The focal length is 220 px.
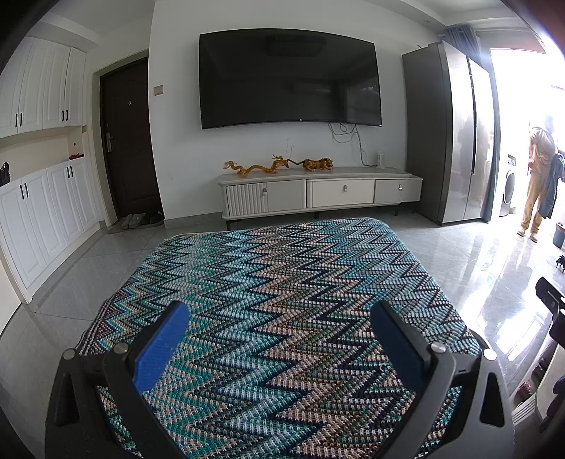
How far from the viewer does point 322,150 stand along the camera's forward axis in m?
1.719

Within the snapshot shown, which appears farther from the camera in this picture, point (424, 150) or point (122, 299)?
point (424, 150)

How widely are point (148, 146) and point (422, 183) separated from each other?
2.847 meters

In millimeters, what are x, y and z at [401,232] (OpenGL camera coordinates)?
(955, 40, -1517)

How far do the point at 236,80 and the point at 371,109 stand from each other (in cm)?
117.5

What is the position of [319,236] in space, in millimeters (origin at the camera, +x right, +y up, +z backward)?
(87, 2, -475)

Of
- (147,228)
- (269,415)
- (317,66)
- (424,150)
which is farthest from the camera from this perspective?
(147,228)

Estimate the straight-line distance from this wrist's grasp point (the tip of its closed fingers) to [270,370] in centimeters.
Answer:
13.2

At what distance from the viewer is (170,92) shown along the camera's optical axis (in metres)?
1.313

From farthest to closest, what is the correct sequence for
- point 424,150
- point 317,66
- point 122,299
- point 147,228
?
point 147,228 > point 424,150 > point 317,66 > point 122,299

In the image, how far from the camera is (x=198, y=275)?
1.217 feet

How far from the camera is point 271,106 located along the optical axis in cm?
146.3

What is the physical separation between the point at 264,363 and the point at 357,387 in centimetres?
10.5

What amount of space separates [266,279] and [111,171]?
8.908ft

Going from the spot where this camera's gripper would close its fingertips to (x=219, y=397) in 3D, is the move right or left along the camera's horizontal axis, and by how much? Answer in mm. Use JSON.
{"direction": "left", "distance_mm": 61}

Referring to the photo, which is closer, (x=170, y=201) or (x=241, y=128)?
(x=241, y=128)

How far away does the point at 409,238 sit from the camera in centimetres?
142.8

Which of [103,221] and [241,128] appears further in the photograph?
[103,221]

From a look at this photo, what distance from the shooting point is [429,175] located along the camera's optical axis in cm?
160.2

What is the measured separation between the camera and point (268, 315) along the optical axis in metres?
0.283

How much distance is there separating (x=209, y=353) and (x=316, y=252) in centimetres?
27.4

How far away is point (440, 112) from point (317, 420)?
2.123 m

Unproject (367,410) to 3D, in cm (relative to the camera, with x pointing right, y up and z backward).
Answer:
(8.4, -16.7, -14.6)

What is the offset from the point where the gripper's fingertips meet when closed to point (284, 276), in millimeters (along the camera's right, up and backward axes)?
(8, -31, -229)

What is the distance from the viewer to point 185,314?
0.312ft

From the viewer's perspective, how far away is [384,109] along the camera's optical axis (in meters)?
1.626

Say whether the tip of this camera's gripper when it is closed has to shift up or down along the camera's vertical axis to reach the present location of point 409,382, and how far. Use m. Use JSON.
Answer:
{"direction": "down", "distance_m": 0.021}
